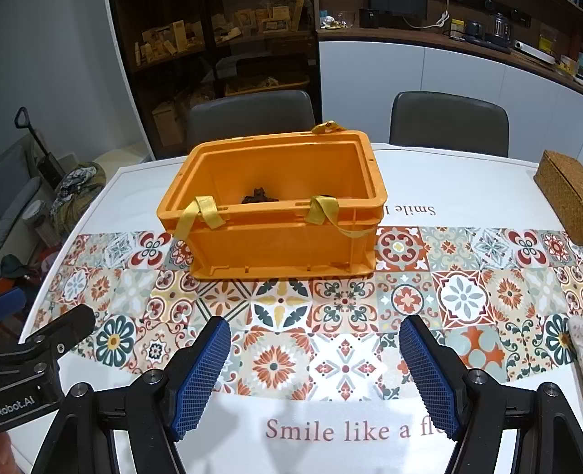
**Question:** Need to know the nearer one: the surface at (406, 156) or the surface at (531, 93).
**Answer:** the surface at (406, 156)

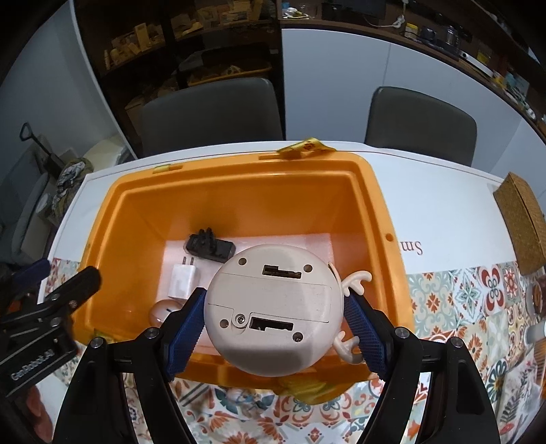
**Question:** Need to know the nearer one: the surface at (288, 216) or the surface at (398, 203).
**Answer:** the surface at (288, 216)

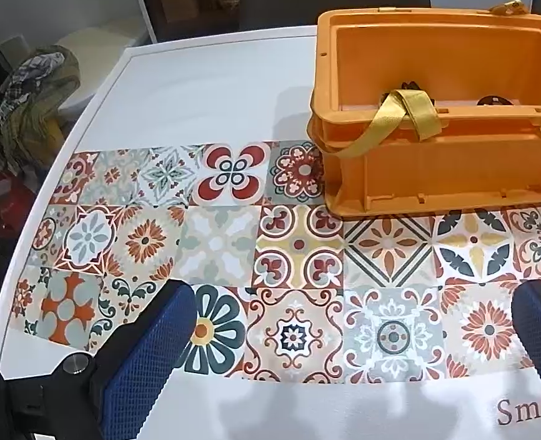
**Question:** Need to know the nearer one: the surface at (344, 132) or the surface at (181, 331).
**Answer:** the surface at (181, 331)

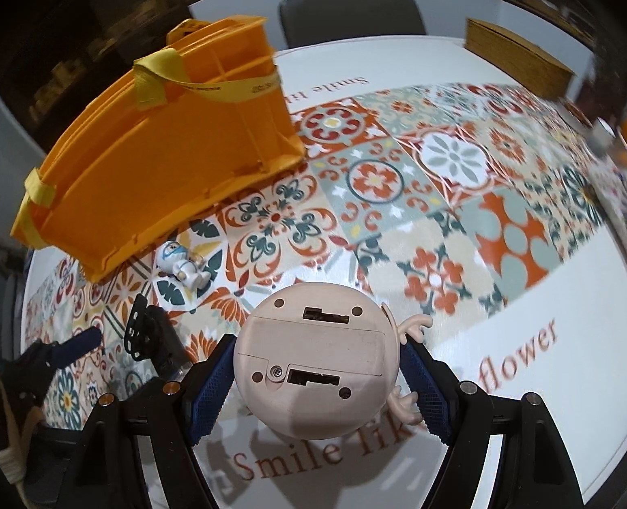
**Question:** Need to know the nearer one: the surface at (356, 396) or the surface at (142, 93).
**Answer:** the surface at (356, 396)

